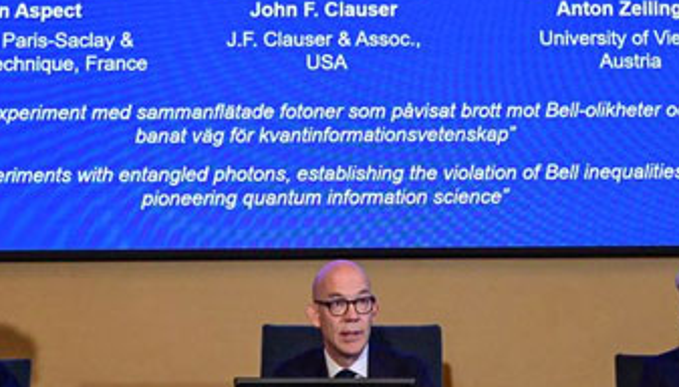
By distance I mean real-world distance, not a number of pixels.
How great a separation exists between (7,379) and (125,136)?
1.23 m

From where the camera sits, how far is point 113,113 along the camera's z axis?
5160mm

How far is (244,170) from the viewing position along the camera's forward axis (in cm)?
514

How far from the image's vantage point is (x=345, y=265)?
430 cm

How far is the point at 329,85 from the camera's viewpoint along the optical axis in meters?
5.19

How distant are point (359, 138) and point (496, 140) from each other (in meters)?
0.44

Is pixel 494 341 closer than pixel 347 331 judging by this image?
No

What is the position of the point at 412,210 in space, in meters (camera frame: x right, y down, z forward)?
(0.23, 0.05, 5.14)

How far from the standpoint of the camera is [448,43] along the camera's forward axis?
5220 millimetres

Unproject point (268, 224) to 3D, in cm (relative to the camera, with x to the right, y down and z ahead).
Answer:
(-23, 10, 512)

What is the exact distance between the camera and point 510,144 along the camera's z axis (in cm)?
517

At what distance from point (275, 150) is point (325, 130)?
0.18 m

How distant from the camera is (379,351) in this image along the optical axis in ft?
14.3

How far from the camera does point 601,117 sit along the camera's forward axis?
17.0ft

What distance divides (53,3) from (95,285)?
93cm

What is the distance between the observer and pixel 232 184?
5.14 m

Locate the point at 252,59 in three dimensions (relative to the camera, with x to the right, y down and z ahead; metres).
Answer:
(-0.28, -0.44, 5.20)

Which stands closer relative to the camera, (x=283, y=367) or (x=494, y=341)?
(x=283, y=367)

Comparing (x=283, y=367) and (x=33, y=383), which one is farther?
(x=33, y=383)

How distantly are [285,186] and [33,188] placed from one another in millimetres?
806

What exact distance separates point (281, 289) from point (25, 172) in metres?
0.91
